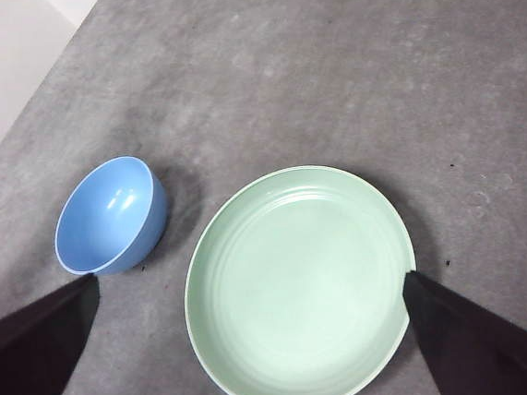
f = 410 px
the bowl at pixel x=110, y=217 span across (cm): 13.2
closest to lens, the bowl at pixel x=110, y=217 or the plate at pixel x=299, y=283: plate
